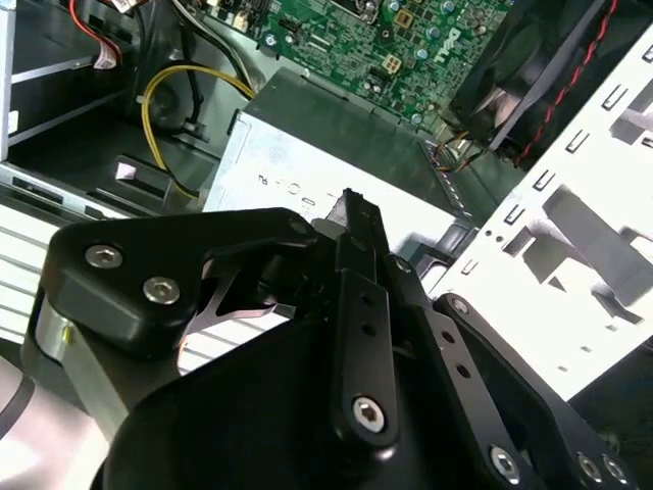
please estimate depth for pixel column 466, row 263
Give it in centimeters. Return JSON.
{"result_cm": 22.5}
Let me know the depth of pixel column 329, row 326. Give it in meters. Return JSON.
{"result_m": 0.088}
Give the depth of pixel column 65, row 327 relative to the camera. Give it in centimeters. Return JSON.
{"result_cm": 7.6}
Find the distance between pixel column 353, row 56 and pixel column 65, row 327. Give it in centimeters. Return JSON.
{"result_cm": 29.7}
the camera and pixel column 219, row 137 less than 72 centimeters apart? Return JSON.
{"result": true}
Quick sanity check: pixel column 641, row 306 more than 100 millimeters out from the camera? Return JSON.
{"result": true}
